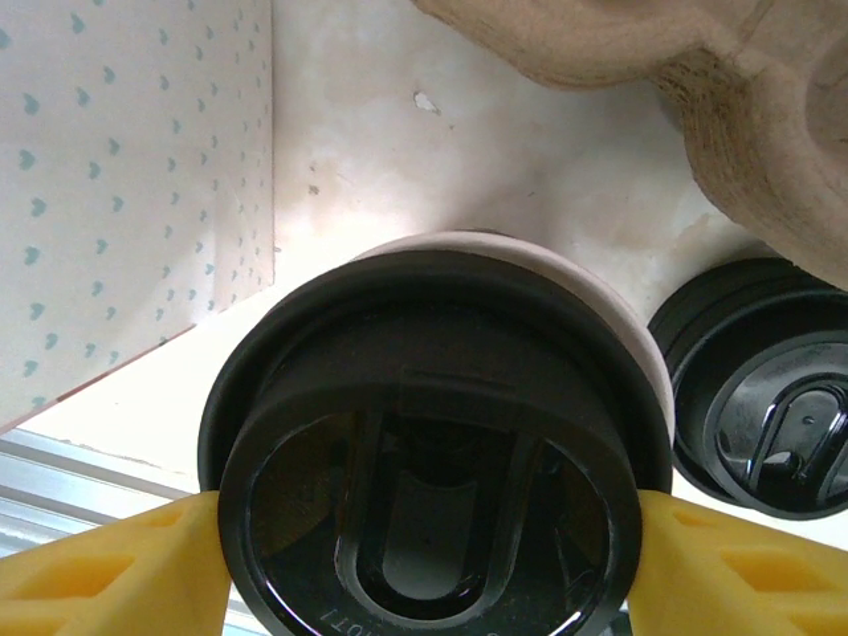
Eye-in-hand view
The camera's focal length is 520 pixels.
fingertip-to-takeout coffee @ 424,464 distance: 1.8 cm.
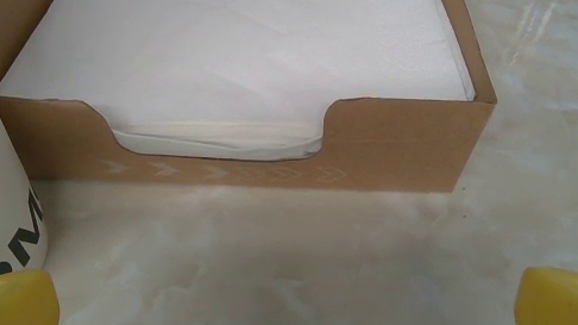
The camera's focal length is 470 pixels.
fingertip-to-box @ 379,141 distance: 9.9 cm.
